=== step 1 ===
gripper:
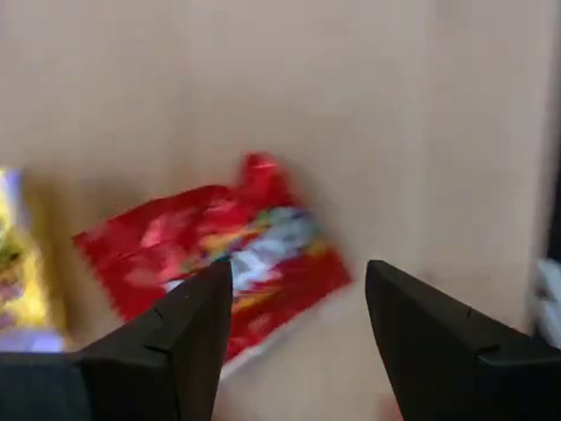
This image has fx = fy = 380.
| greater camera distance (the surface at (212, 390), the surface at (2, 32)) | The surface at (2, 32). |
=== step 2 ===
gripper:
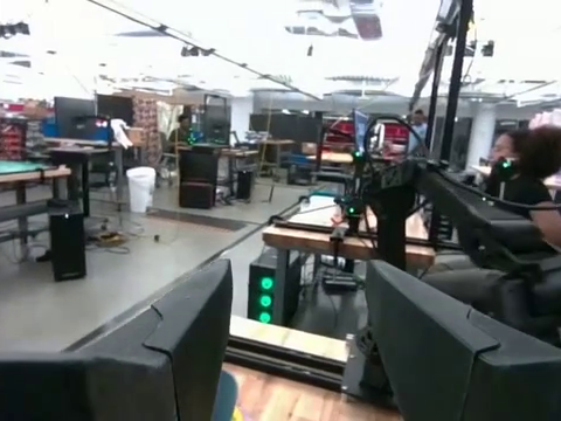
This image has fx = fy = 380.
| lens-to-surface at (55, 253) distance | 3069 mm. |
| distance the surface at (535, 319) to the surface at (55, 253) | 3433 mm. |
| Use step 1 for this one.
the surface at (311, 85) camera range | 137 mm. |
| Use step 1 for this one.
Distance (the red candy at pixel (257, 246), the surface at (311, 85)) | 61 mm. |
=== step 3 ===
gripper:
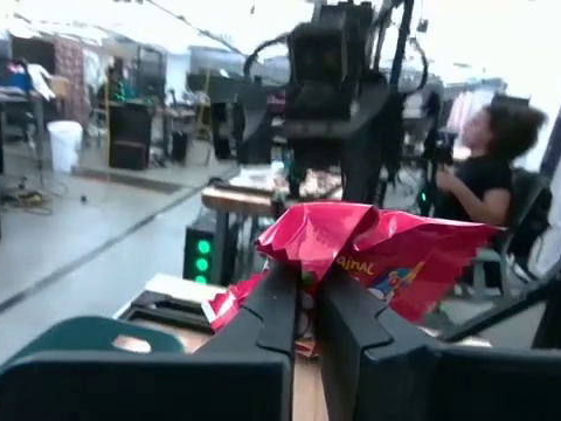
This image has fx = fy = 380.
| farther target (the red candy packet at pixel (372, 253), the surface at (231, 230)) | The surface at (231, 230). |
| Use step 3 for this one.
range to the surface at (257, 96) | 304 mm. |
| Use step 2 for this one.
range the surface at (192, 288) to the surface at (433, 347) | 51 mm. |
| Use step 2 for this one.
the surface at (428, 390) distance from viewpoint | 74 mm. |
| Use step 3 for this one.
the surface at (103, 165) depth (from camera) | 5200 mm. |
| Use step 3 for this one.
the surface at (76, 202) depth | 3876 mm. |
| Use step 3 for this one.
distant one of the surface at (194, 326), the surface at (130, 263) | The surface at (130, 263). |
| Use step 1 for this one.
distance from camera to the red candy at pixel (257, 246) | 136 mm. |
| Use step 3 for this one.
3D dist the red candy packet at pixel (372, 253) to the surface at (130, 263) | 2967 mm. |
